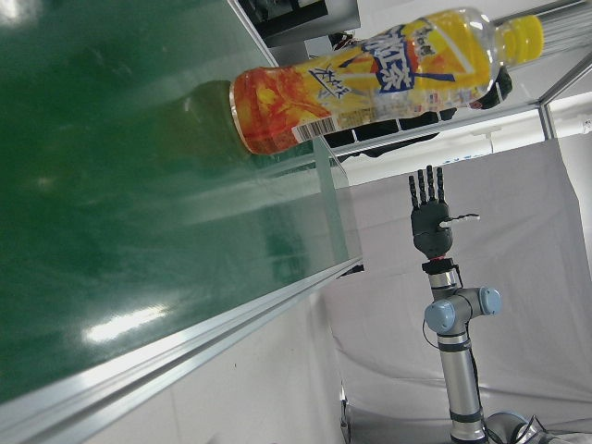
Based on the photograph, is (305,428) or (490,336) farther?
(490,336)

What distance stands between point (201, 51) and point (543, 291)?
154.1cm

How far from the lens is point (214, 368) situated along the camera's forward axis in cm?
64.5

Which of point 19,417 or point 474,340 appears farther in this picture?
point 474,340

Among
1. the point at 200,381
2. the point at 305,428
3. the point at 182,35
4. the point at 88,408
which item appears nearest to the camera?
the point at 88,408

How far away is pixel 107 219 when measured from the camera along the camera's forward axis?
14.2 centimetres

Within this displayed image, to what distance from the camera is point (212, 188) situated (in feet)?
0.779

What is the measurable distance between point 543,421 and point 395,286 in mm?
662

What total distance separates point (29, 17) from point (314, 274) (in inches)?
16.62

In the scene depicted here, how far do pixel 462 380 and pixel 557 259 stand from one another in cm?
67.3

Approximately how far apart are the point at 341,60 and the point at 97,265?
0.232m

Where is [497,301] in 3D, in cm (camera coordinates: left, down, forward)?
(-52.9, 21.0, 113.0)

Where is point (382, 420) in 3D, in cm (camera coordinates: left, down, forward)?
(-30.9, 72.4, 155.2)

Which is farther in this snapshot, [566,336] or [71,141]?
[566,336]

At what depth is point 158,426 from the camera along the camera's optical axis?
0.485 meters

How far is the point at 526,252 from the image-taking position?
4.863ft

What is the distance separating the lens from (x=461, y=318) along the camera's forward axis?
108.7cm

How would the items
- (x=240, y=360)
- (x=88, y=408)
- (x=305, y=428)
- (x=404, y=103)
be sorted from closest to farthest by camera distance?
(x=88, y=408), (x=404, y=103), (x=240, y=360), (x=305, y=428)

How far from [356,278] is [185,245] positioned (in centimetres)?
145.2

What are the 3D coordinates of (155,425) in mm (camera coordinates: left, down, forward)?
(160, 230, 480)

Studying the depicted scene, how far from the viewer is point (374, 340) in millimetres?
1577

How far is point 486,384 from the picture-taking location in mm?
1487

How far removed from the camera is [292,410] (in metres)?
0.968
